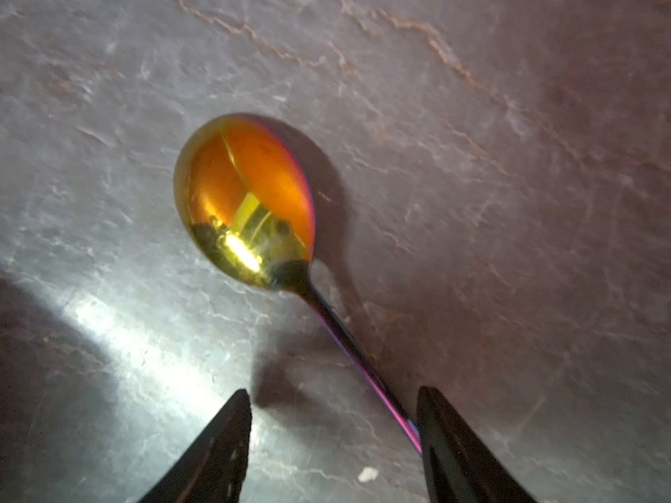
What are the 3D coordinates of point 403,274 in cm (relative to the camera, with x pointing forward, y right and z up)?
(9.9, 2.4, -0.7)

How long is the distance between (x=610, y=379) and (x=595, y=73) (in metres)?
0.101

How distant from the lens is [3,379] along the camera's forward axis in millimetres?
100

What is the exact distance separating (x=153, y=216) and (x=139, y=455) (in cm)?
8.2

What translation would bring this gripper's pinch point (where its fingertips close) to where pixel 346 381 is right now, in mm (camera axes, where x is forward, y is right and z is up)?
(7, 4, 5)

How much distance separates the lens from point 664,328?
0.341 ft

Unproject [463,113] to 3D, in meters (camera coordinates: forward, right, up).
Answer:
(0.093, 0.042, 0.043)

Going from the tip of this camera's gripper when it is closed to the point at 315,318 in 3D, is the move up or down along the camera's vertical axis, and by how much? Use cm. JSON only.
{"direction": "up", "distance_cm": 2.7}

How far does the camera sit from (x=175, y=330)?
0.327ft

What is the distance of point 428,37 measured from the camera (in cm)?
9.0

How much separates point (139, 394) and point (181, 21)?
11.9 centimetres

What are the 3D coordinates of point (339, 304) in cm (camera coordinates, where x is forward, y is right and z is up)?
(10.0, 0.1, -1.7)

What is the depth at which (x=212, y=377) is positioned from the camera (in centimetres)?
10.2

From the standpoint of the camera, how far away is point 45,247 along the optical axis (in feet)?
0.311

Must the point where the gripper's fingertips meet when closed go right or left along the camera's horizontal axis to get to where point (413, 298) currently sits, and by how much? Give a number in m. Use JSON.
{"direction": "right", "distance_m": 0.027}

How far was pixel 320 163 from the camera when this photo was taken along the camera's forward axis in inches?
3.70

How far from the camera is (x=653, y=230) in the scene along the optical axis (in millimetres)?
99

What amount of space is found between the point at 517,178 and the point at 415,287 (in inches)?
1.92

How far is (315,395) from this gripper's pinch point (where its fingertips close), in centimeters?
1.1

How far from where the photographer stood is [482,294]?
10.1 centimetres

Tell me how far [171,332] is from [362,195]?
80 millimetres

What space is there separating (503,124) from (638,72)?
0.047 metres
